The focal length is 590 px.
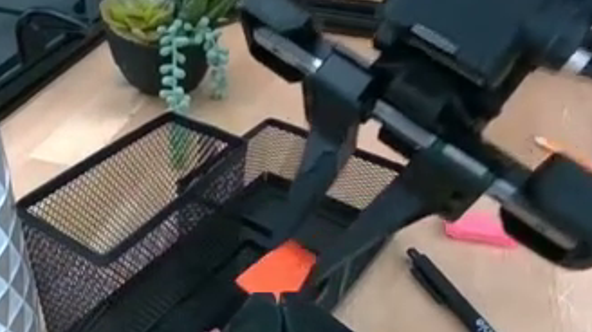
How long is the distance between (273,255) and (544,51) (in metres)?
0.13

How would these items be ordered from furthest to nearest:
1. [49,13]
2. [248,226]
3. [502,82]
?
[49,13] > [248,226] > [502,82]

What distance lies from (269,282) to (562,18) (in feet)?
0.47

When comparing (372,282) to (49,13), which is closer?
(372,282)

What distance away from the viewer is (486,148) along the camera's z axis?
0.26m

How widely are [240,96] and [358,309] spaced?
267 millimetres

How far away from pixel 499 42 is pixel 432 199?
69 mm

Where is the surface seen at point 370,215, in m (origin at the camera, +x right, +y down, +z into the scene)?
(0.031, 0.021, 0.254)

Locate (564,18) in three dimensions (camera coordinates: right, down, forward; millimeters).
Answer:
(87, -48, 213)

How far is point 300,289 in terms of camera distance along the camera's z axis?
0.25 metres

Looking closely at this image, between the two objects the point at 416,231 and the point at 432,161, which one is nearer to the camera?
the point at 432,161

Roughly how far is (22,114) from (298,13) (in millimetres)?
311

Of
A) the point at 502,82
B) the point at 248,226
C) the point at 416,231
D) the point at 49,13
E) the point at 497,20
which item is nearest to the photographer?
the point at 497,20

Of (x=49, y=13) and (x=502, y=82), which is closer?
(x=502, y=82)

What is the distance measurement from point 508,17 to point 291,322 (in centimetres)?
16.6

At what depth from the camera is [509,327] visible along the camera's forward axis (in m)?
0.34

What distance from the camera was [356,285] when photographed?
0.35 m

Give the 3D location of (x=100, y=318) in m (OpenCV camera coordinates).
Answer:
(-0.093, 0.073, 0.264)

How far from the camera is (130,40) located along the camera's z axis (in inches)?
19.09

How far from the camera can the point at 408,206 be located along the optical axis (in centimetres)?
25.6

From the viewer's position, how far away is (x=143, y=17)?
490 millimetres

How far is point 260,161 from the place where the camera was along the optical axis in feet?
1.35

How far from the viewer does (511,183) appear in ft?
0.83
